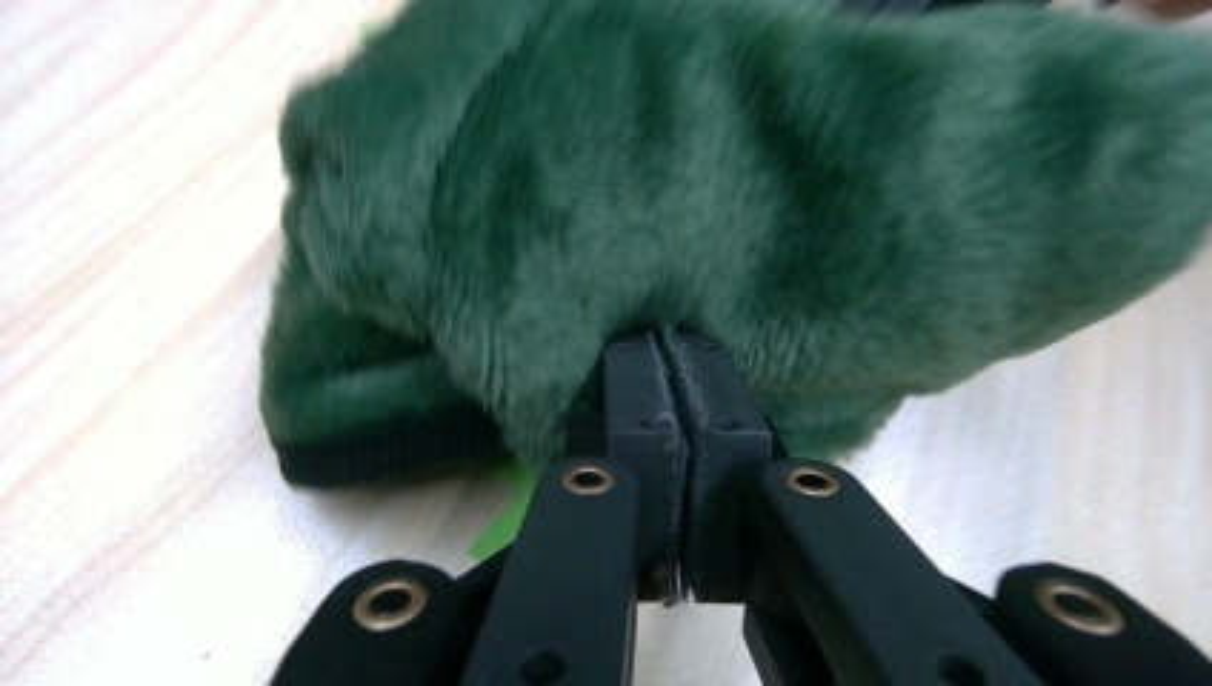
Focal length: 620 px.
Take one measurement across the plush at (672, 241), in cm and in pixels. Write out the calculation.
Real size ≈ 12.8 cm
Edges: (287, 241), (1199, 241)
Size in the image = 1199 − 287 = 912 px
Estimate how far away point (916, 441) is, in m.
0.14
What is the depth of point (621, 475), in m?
0.07
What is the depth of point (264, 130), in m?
0.16
